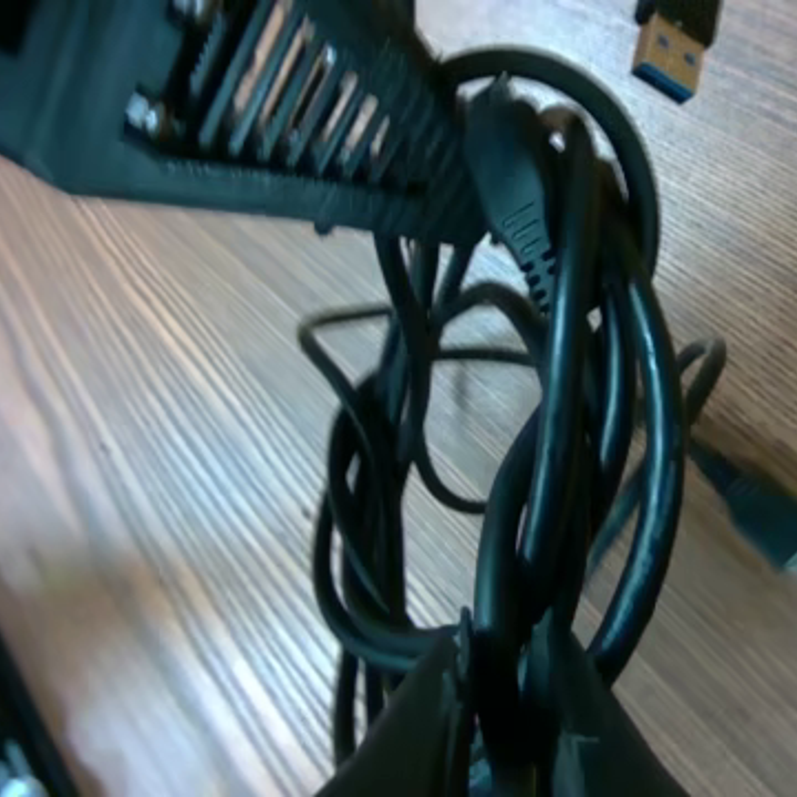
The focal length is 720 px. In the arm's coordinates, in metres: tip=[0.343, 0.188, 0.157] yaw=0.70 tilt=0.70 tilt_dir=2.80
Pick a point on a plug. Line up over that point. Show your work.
Plug: at (771, 519)
Where the gripper would land: (505, 660)
Error right in the image ≈ 0.025 m
Error up in the image ≈ 0.018 m
Image right, in the arm's axes = (cos(yaw), sin(yaw)) = (cos(0.70), sin(0.70)) = (0.765, 0.644)
Image up, in the arm's axes = (-sin(yaw), cos(yaw)) = (-0.644, 0.765)
Move = error right × image right + error up × image up = 0.025 × (0.765, 0.644) + 0.018 × (-0.644, 0.765) = (0.008, 0.030) m
New position = tip + move = (0.343, 0.188) + (0.008, 0.030) = (0.351, 0.218) m
Distance to move = √(0.008² + 0.030²) = 0.031 m
Lined up to begin with (within 0.02 m)? 0.031 ≥ 0.02, so no
